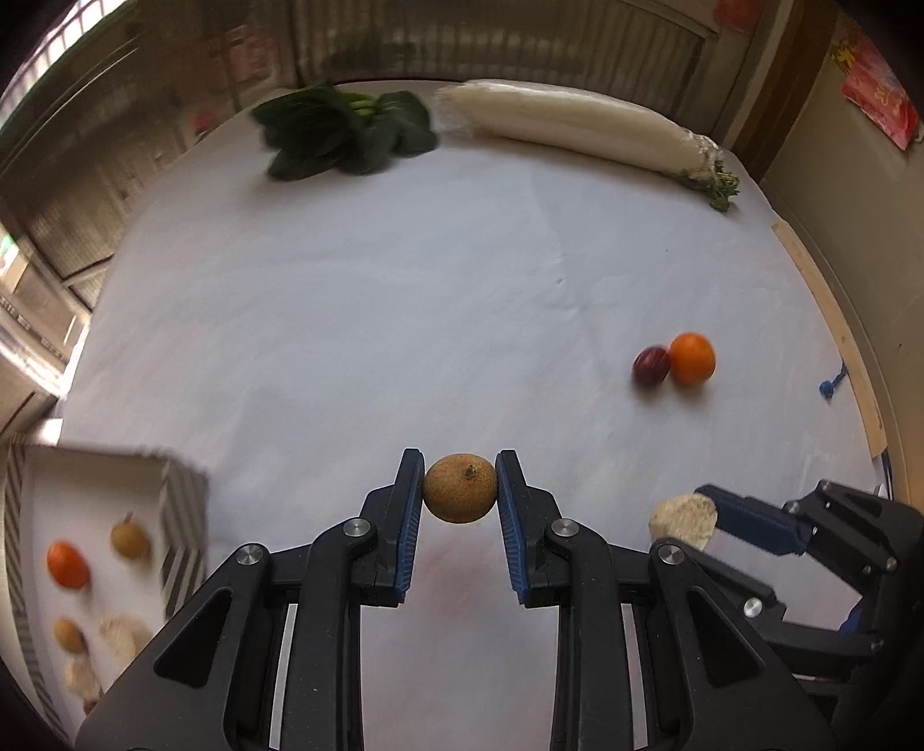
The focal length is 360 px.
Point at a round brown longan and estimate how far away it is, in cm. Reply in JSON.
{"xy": [461, 489], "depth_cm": 10.6}
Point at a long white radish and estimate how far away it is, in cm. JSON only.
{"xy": [578, 125], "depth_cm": 25.8}
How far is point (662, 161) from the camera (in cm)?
27.5
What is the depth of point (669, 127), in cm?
24.6
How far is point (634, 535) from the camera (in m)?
0.148
